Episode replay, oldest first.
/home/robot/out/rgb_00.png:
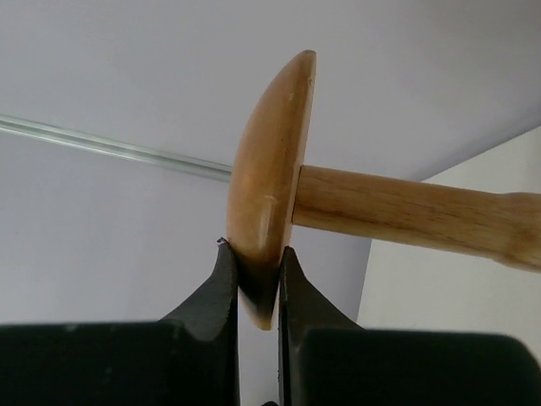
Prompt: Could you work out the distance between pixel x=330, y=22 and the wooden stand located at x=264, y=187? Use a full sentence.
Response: From pixel x=330, y=22 to the wooden stand located at x=264, y=187 it is 23.2 cm.

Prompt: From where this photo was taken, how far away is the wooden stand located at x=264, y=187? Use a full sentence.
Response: The wooden stand located at x=264, y=187 has a depth from the camera of 10.7 cm.

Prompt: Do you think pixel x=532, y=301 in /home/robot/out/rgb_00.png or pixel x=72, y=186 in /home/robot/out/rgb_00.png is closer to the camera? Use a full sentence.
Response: For pixel x=532, y=301 in /home/robot/out/rgb_00.png versus pixel x=72, y=186 in /home/robot/out/rgb_00.png, closer to the camera is pixel x=532, y=301 in /home/robot/out/rgb_00.png.

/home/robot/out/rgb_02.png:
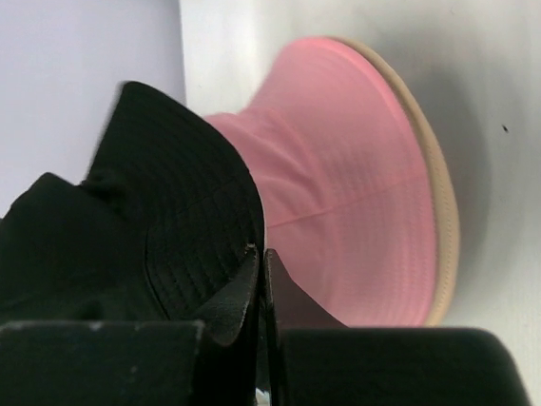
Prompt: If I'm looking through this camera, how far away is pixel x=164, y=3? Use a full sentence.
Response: In camera coordinates, pixel x=164, y=3 has a depth of 90.9 cm.

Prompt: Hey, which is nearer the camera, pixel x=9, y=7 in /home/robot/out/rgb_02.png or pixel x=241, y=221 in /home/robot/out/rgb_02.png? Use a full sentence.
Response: Measured from the camera, the closer of pixel x=9, y=7 in /home/robot/out/rgb_02.png and pixel x=241, y=221 in /home/robot/out/rgb_02.png is pixel x=241, y=221 in /home/robot/out/rgb_02.png.

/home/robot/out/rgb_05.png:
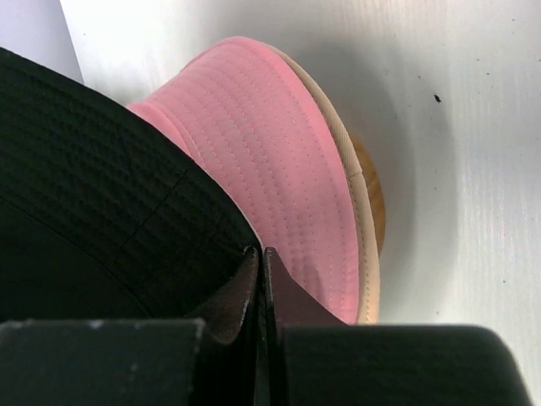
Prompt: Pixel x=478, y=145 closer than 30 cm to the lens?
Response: Yep

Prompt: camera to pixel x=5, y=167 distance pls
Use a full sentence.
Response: Pixel x=5, y=167 lies at roughly 13.1 cm from the camera.

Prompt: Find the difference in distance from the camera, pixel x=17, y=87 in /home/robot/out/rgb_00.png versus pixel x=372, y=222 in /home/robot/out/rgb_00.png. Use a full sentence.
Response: The offset in depth of pixel x=17, y=87 in /home/robot/out/rgb_00.png relative to pixel x=372, y=222 in /home/robot/out/rgb_00.png is 43.3 cm.

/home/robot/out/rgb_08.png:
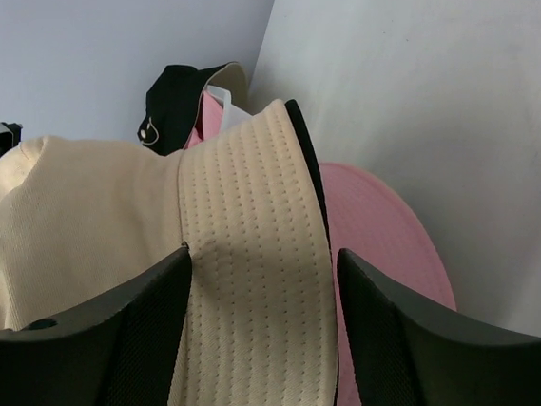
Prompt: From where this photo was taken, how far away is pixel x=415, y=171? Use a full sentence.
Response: Pixel x=415, y=171 sits 28.2 cm from the camera.

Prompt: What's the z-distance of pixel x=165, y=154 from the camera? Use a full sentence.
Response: Pixel x=165, y=154 is at a depth of 63.0 cm.

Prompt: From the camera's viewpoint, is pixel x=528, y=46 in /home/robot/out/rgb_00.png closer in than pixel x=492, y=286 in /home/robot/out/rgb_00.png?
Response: Yep

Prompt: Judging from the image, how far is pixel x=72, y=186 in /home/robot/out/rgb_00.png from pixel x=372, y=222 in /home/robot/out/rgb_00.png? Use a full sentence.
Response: From pixel x=72, y=186 in /home/robot/out/rgb_00.png to pixel x=372, y=222 in /home/robot/out/rgb_00.png it is 75.3 cm.

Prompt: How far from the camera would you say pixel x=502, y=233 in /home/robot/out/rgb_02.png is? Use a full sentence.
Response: The camera sees pixel x=502, y=233 in /home/robot/out/rgb_02.png at a depth of 26.7 cm.

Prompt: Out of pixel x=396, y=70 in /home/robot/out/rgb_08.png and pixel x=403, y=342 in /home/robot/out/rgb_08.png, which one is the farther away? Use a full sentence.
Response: Of pixel x=396, y=70 in /home/robot/out/rgb_08.png and pixel x=403, y=342 in /home/robot/out/rgb_08.png, the one with the larger depth is pixel x=396, y=70 in /home/robot/out/rgb_08.png.

